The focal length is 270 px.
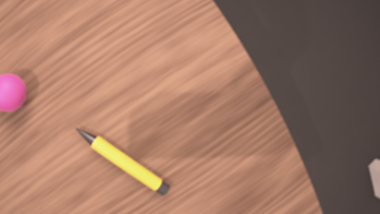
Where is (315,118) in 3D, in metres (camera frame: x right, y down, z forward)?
(0.549, 0.037, 1.108)

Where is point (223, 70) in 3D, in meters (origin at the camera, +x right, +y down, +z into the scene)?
(0.034, -0.037, 0.271)

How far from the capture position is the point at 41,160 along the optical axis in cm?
24.1

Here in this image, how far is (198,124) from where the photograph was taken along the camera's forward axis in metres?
0.269

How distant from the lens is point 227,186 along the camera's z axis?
27.9 cm

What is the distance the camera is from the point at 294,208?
0.979ft

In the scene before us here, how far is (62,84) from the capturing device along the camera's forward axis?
0.794 ft

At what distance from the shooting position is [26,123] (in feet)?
0.776

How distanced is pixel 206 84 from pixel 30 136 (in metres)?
0.185

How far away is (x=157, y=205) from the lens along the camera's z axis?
0.875 feet

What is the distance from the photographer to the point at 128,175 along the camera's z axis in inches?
10.21

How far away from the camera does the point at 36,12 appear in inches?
9.13

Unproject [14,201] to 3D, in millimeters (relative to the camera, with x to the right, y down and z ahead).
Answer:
(-188, 99, 237)
